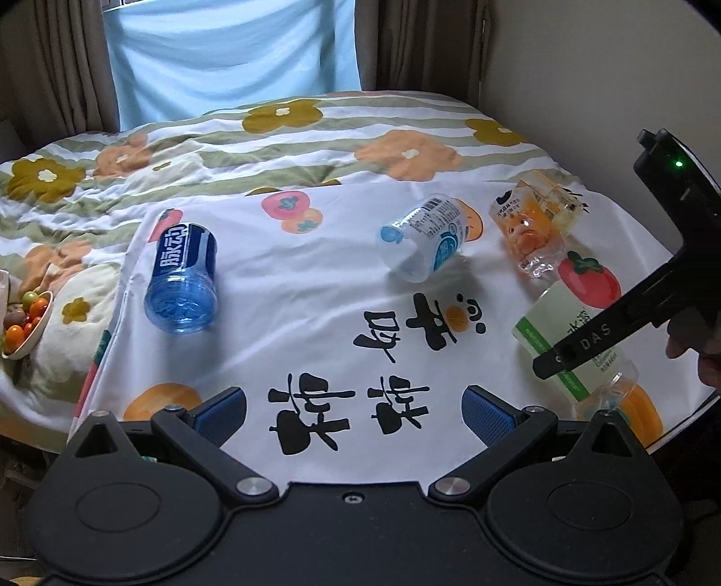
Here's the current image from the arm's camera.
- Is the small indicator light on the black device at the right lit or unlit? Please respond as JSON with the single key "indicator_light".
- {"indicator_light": "lit"}
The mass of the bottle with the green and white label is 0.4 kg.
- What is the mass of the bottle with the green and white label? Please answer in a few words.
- 0.4 kg.
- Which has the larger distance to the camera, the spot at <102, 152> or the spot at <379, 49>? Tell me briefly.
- The spot at <379, 49> is farther.
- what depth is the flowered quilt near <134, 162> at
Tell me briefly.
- It's about 843mm away.
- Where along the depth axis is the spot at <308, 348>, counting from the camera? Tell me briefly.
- It's roughly 271mm from the lens.
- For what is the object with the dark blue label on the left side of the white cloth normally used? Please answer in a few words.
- Holding a drink.
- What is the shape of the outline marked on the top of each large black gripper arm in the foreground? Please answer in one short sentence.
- The outline on each arm is circular.
